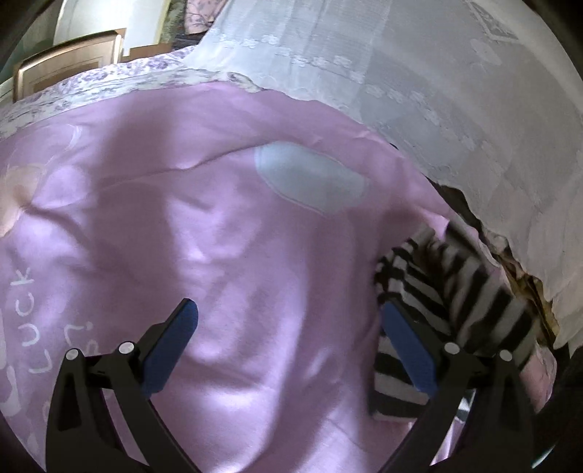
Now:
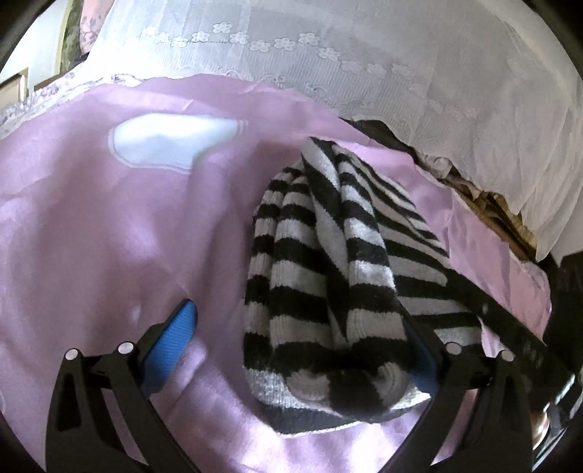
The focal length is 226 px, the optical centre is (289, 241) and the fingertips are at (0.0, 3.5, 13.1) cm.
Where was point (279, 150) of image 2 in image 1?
[395, 215]
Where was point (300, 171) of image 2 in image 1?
[417, 245]
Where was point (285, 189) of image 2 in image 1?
[409, 259]
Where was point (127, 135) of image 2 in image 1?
[272, 160]
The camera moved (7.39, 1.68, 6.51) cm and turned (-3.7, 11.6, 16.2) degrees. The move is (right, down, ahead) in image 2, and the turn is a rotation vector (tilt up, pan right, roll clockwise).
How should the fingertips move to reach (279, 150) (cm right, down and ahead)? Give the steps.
Same point in image 1: (395, 215)
Lens distortion: too large to triangulate
Depth ≈ 22.8 cm
Right of the camera ≈ -1.0 cm
Down from the camera ≈ -9.8 cm
From the fingertips = (right, down, depth) - fingertips = (-1.0, -9.8, 22.8) - (0.0, 3.5, 13.1) = (-1.0, -13.3, 9.7) cm
Would the fingertips close on that exact spot? no
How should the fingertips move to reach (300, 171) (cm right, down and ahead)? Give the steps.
Same point in image 1: (417, 245)
Lens distortion: too large to triangulate
Depth ≈ 17.7 cm
Right of the camera ≈ 0.9 cm
Down from the camera ≈ -5.7 cm
From the fingertips = (right, down, depth) - fingertips = (0.9, -5.7, 17.7) - (0.0, 3.5, 13.1) = (0.9, -9.2, 4.6) cm
Would the fingertips close on that exact spot? no
